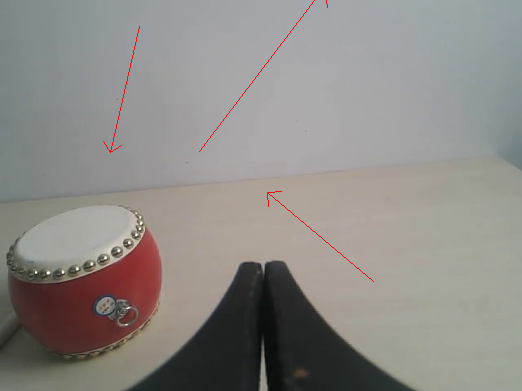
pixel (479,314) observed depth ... 385 mm
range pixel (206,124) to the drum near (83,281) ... 378 mm
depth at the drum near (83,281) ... 338 mm
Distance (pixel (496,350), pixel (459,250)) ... 149 mm
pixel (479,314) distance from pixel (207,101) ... 470 mm
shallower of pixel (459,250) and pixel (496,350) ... Pixel (496,350)
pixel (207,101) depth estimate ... 649 mm
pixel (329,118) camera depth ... 669 mm
